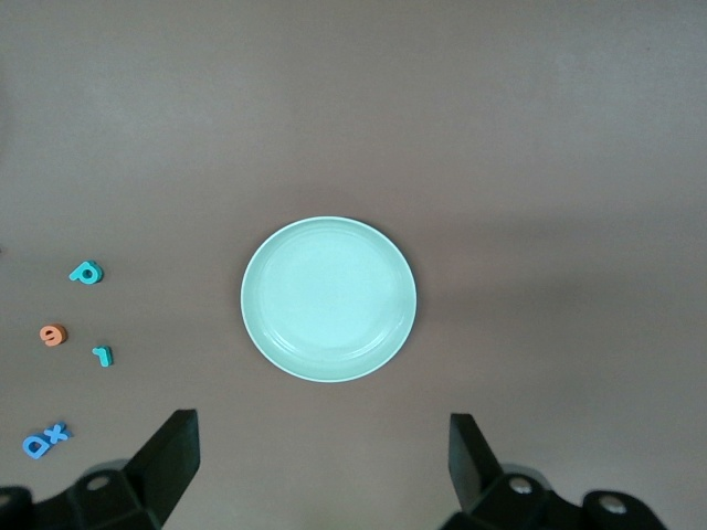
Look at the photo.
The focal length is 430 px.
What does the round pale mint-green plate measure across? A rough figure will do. The span of the round pale mint-green plate from edge to edge is 198 millimeters.
